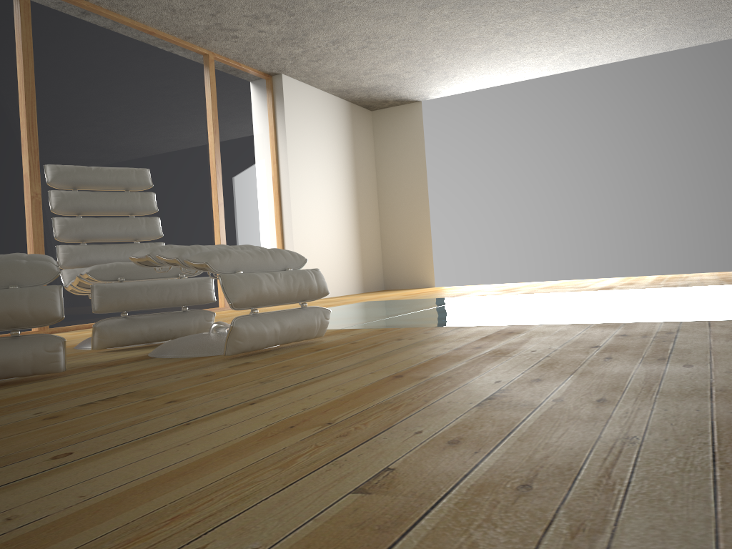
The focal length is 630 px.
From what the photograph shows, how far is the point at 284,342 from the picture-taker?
7.94 ft

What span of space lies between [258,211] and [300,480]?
5777mm

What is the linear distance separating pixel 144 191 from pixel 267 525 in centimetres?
484

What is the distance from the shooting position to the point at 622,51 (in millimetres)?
6863

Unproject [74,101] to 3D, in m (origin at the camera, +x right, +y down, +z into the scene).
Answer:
(-2.13, -1.12, 4.64)

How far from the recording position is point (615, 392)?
126 cm

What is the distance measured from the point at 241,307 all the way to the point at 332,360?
17.5 inches

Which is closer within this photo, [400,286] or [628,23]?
[628,23]

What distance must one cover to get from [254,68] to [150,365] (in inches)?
195

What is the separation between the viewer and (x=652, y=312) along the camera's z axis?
2.86m

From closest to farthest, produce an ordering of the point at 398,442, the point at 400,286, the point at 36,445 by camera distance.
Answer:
the point at 398,442
the point at 36,445
the point at 400,286

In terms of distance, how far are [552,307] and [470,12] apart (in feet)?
10.1

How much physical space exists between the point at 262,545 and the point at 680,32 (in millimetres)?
7069

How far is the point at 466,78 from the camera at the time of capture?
24.5ft

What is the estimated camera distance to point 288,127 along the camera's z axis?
682 cm

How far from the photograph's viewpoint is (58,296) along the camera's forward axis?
2081mm

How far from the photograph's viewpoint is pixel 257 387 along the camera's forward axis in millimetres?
1615

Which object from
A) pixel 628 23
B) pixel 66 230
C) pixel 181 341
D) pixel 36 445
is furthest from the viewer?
pixel 628 23

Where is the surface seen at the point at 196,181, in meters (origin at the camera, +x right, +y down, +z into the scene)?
(-1.53, -0.67, 5.71)

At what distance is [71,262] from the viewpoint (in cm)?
324

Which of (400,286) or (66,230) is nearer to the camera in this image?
(66,230)

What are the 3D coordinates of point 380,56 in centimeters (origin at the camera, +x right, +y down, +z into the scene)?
(15, -203, 648)

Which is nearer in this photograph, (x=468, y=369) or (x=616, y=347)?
(x=468, y=369)
